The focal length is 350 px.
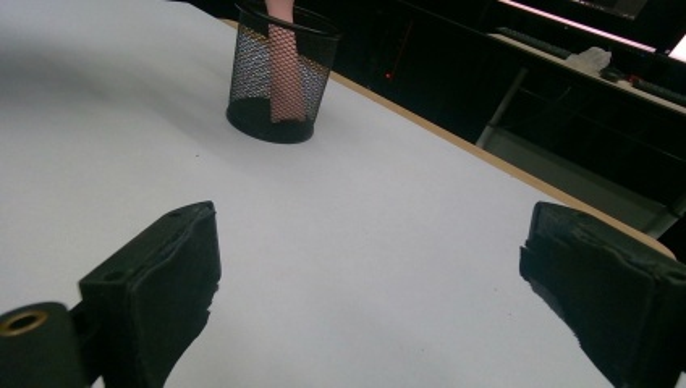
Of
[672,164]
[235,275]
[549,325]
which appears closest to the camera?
[235,275]

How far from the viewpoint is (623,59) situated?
1277 millimetres

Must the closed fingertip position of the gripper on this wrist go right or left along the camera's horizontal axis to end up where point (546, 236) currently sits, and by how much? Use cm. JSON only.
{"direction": "right", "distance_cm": 4.1}

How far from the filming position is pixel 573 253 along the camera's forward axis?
0.250 feet

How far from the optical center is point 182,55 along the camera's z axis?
405 millimetres

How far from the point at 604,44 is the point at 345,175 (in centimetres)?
149.0

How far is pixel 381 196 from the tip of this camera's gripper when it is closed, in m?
0.177

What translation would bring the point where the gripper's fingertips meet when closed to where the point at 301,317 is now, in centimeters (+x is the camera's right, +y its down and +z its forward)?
(-2.9, 5.5, 6.2)

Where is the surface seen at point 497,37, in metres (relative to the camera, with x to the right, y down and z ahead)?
(0.486, -0.489, 1.096)

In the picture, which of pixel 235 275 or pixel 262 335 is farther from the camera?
pixel 235 275

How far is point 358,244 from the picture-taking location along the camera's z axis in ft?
0.758

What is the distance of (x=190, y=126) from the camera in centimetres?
28.6

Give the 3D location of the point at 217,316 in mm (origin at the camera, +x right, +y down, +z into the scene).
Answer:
(-57, 56, 162)

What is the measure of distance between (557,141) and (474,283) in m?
1.600

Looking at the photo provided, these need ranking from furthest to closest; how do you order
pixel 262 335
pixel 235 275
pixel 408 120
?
pixel 408 120 > pixel 235 275 > pixel 262 335

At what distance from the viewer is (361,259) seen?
220mm

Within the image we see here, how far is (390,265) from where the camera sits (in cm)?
22.4

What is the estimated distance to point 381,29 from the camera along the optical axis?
1.624 m

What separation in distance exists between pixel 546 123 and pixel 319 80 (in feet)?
5.182

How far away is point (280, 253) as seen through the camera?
0.671 ft

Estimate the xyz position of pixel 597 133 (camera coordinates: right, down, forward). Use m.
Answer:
(1.075, -0.255, 1.469)

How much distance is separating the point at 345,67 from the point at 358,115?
131.4 cm

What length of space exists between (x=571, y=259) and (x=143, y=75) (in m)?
0.378

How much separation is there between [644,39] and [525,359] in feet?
5.090

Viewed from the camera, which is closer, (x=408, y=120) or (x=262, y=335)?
(x=262, y=335)

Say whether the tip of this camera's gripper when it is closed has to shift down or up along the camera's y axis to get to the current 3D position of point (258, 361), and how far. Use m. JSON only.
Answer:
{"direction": "down", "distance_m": 0.066}
